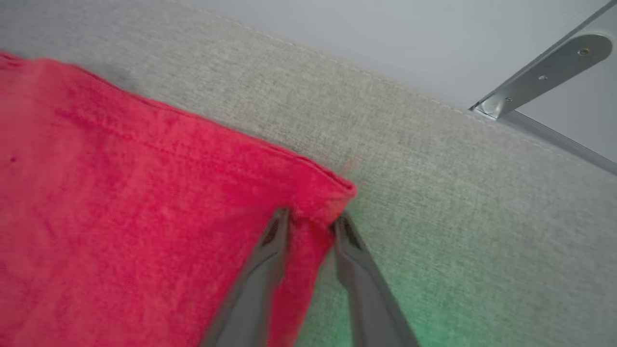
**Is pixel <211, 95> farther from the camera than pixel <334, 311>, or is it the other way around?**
Pixel <211, 95>

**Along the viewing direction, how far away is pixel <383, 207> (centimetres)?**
12.7 cm

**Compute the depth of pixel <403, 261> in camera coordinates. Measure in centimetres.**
12.2 cm

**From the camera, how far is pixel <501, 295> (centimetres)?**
11.9 cm

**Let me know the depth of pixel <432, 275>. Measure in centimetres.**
12.1 cm

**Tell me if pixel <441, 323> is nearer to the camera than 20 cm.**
Yep

